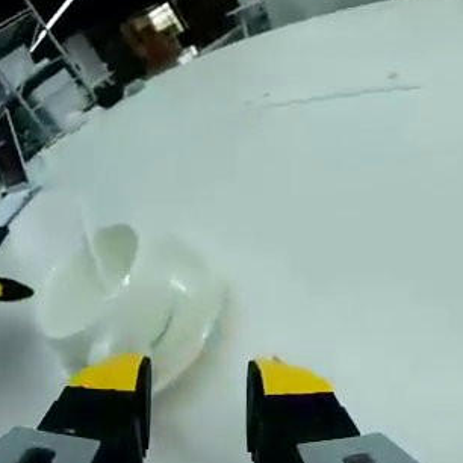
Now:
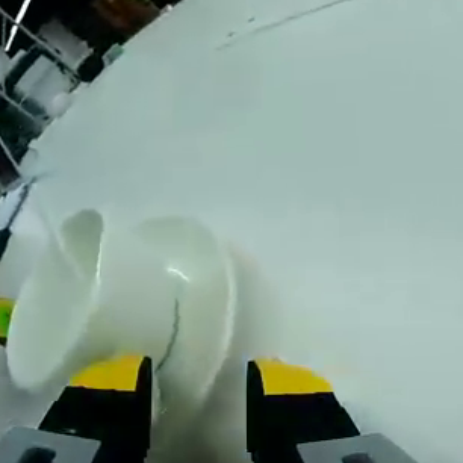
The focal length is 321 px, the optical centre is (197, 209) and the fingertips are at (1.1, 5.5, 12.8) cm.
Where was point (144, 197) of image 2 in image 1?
[150, 225]
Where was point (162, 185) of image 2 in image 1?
[168, 218]
